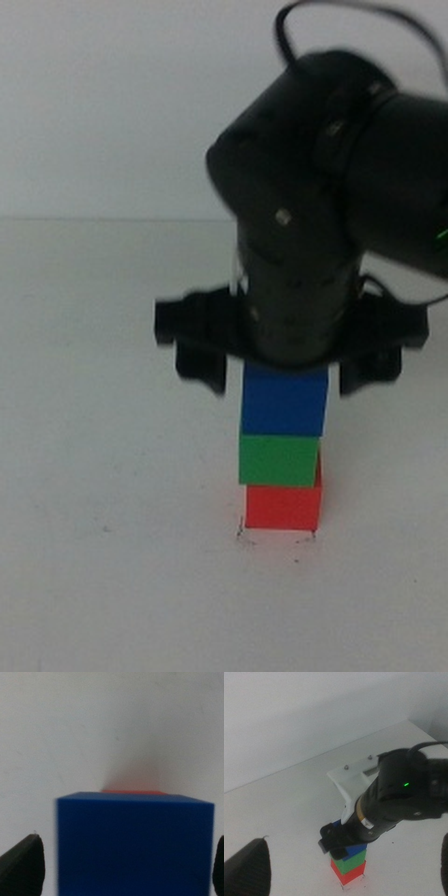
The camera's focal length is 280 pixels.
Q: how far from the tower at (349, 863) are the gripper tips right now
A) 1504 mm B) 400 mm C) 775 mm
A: B) 400 mm
